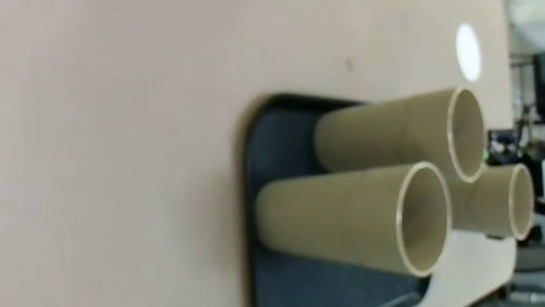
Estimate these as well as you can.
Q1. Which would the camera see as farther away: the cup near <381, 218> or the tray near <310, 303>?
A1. The tray.

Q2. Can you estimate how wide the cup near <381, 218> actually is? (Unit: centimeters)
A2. About 7.2 centimeters.

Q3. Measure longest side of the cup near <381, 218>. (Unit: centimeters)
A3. About 16.8 centimeters.

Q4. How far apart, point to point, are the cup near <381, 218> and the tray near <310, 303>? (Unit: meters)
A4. About 0.194 meters.

